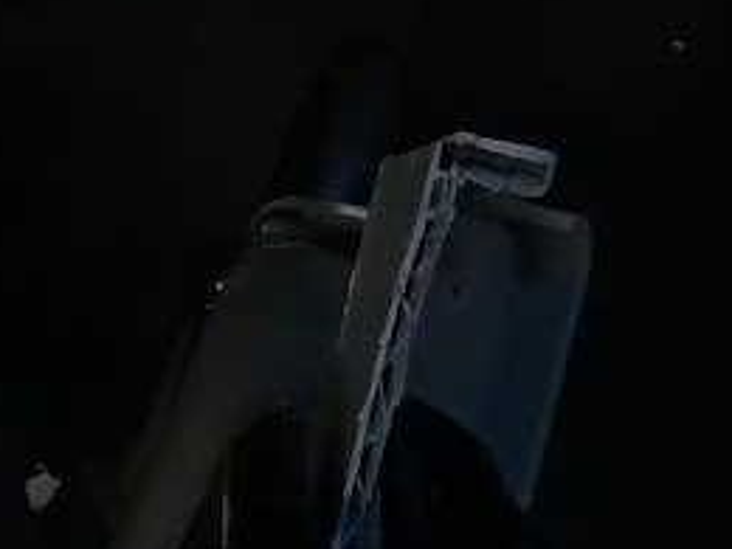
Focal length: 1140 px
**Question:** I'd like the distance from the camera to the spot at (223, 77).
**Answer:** 625 millimeters

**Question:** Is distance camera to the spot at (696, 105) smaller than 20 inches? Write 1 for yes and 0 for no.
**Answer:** 0

